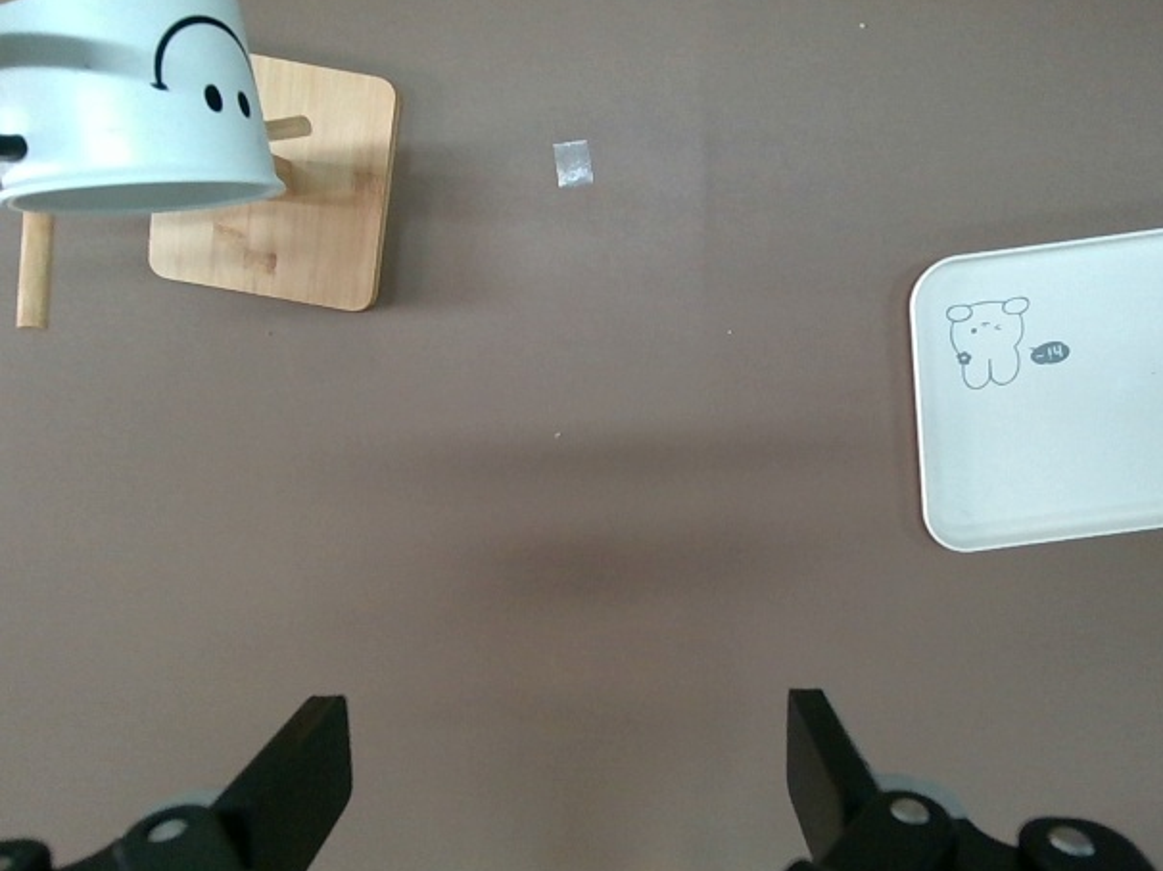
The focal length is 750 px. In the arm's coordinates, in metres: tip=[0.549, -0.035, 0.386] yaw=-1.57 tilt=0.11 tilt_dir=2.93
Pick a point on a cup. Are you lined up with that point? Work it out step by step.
Cup: pixel (129, 104)
Going straight down, the gripper lands at: (618, 409)
Error right in the image ≈ -0.154 m
Error up in the image ≈ 0.153 m
Image right, in the arm's axes = (cos(yaw), sin(yaw)) = (cos(-1.57), sin(-1.57)) = (0.001, -1.000)
Image up, in the arm's axes = (-sin(yaw), cos(yaw)) = (1.000, 0.001)
Move = error right * image right + error up * image up = -0.154 * (0.001, -1.000) + 0.153 * (1.000, 0.001) = (0.153, 0.154) m
Goal = tip + move = (0.549, -0.035) + (0.153, 0.154) = (0.702, 0.119) m
Length of the move = sqrt(0.153^2 + 0.154^2) = 0.217 m
Lined up (within 0.02 m)? 0.217 >= 0.02, so no
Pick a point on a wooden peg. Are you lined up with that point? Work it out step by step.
Wooden peg: pixel (35, 223)
Going straight down, the gripper lands at: (618, 409)
Error right in the image ≈ -0.228 m
Error up in the image ≈ 0.120 m
Image right, in the arm's axes = (cos(yaw), sin(yaw)) = (cos(-1.57), sin(-1.57)) = (0.001, -1.000)
Image up, in the arm's axes = (-sin(yaw), cos(yaw)) = (1.000, 0.001)
Move = error right * image right + error up * image up = -0.228 * (0.001, -1.000) + 0.120 * (1.000, 0.001) = (0.120, 0.228) m
Goal = tip + move = (0.549, -0.035) + (0.120, 0.228) = (0.669, 0.193) m
Length of the move = sqrt(0.120^2 + 0.228^2) = 0.258 m
Lined up (within 0.02 m)? 0.258 >= 0.02, so no
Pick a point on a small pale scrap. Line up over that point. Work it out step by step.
Small pale scrap: pixel (572, 162)
Going straight down, the gripper lands at: (618, 409)
Error right in the image ≈ -0.030 m
Error up in the image ≈ 0.175 m
Image right, in the arm's axes = (cos(yaw), sin(yaw)) = (cos(-1.57), sin(-1.57)) = (0.001, -1.000)
Image up, in the arm's axes = (-sin(yaw), cos(yaw)) = (1.000, 0.001)
Move = error right * image right + error up * image up = -0.030 * (0.001, -1.000) + 0.175 * (1.000, 0.001) = (0.175, 0.030) m
Goal = tip + move = (0.549, -0.035) + (0.175, 0.030) = (0.724, -0.005) m
Length of the move = sqrt(0.175^2 + 0.030^2) = 0.178 m
Already lined up (within 0.02 m)? 0.178 >= 0.02, so no
